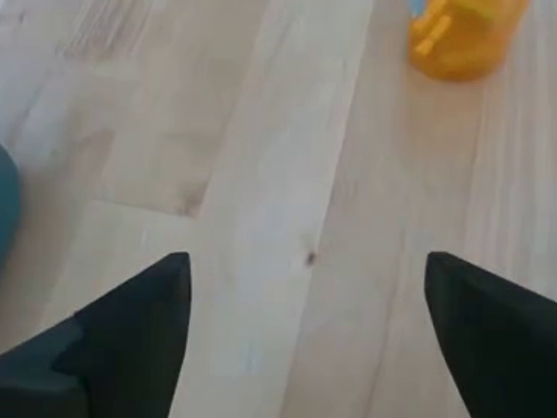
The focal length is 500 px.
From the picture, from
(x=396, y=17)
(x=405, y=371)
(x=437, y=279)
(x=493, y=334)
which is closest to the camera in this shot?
(x=493, y=334)

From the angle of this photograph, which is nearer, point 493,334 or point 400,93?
point 493,334

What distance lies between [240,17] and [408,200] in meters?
0.111

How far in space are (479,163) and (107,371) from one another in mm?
147

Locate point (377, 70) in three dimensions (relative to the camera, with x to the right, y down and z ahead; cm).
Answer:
(3.9, -5.5, 19.4)

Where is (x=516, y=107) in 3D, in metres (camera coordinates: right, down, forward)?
(0.086, -0.037, 0.179)

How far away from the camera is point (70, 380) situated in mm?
57

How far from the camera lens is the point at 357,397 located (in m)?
0.154

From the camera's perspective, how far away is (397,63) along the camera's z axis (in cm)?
19.4

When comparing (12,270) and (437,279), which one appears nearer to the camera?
(437,279)

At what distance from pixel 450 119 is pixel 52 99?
0.554 ft

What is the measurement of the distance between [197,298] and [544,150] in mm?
130

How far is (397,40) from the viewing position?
0.197 m

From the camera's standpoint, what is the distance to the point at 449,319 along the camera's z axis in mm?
97

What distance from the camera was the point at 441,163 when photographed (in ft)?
0.577

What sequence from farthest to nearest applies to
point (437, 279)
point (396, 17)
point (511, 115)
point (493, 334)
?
1. point (396, 17)
2. point (511, 115)
3. point (437, 279)
4. point (493, 334)

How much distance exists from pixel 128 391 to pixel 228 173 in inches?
4.85

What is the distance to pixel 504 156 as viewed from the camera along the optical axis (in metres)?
0.173

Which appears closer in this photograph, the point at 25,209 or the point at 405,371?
the point at 405,371

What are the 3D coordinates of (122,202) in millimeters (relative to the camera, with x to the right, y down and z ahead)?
(-61, -3, 192)

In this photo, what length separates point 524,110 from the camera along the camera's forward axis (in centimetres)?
17.8

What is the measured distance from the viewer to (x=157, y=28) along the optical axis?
0.222 meters

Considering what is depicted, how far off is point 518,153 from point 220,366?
12.5 cm
